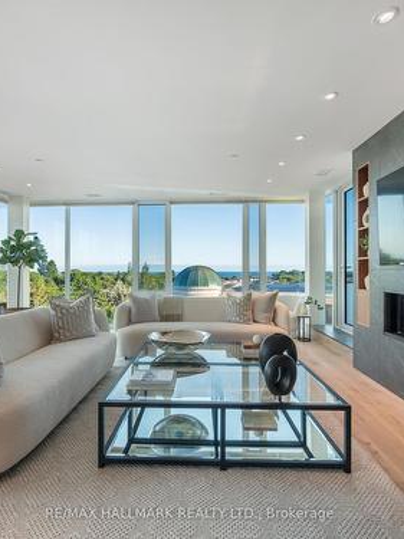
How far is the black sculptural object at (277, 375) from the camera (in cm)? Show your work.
Endpoints: (280, 353), (280, 396)
Physical span ≈ 26.2 cm
Span in the image = 396 - 353 = 43 px
Focal length ≈ 330 px
Depth = focal length * physical span / span in the image = 330 * 26.2 / 43 = 201.1 cm
